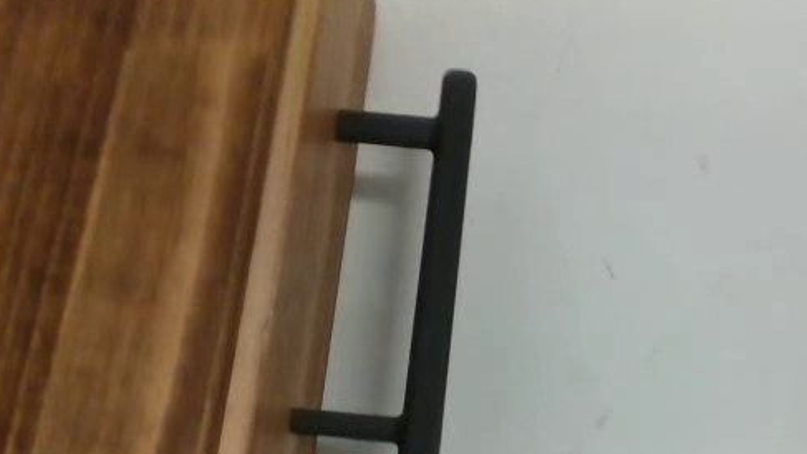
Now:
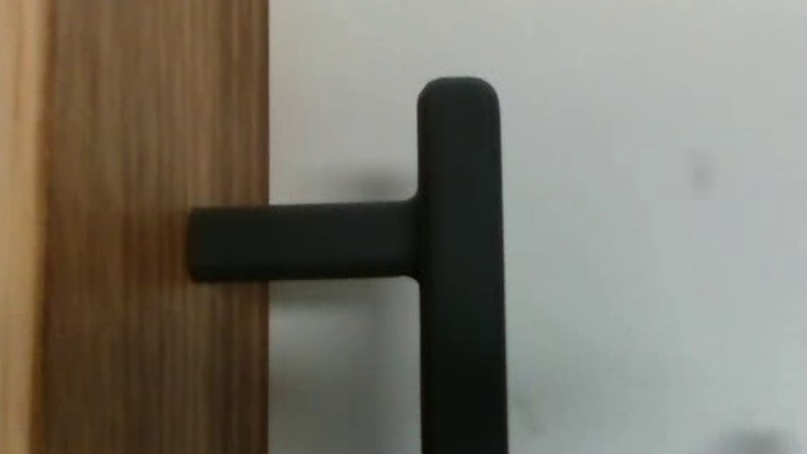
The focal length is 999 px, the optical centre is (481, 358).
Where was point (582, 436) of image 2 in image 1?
[635, 280]
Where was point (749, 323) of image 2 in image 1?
[723, 236]
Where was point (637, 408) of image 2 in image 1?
[663, 270]
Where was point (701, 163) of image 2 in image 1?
[705, 160]
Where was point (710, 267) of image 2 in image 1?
[705, 208]
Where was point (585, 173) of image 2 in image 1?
[646, 158]
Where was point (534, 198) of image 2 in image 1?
[620, 167]
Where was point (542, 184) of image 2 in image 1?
[624, 161]
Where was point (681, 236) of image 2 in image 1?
[692, 192]
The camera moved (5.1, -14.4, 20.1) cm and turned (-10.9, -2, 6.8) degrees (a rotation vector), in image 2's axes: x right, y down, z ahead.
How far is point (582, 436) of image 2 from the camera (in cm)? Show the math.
Match in image 1: (635, 280)
Lens distortion: small
Without the rotation = (635, 280) rotated by (10.9, 2, -6.8) degrees = (655, 62)
Shift in y = 62 − 436 = -374 px
Pixels from centre = 62 − 358 = -296 px
Depth = (focal length × move down − pixels from centre × move ahead) ÷ shift = (999 × (-14.4) − (-296) × 20.1) ÷ (-374) = (-14385.6 − (-5949.6)) ÷ (-374) = -8436 ÷ (-374) = 22.6 cm
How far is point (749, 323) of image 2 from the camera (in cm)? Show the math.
Match in image 1: (723, 236)
Lens distortion: small
Without the rotation = (723, 236) rotated by (10.9, 2, -6.8) degrees = (744, 2)
Shift in y = 2 − 323 = -321 px
Pixels from centre = 2 − 358 = -356 px
Depth = (focal length × move down − pixels from centre × move ahead) ÷ shift = (999 × (-14.4) − (-356) × 20.1) ÷ (-321) = (-14385.6 − (-7155.6)) ÷ (-321) = -7230 ÷ (-321) = 22.5 cm
